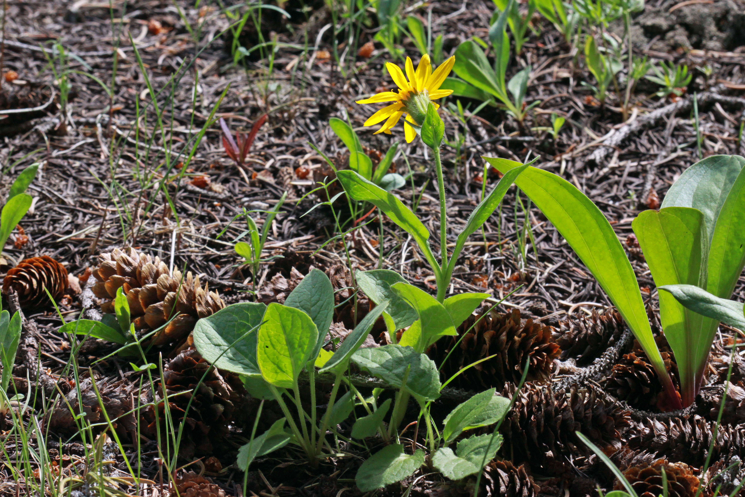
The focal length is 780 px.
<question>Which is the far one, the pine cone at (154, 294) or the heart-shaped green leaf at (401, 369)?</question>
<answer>The pine cone</answer>
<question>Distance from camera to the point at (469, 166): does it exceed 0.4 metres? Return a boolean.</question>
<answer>True</answer>
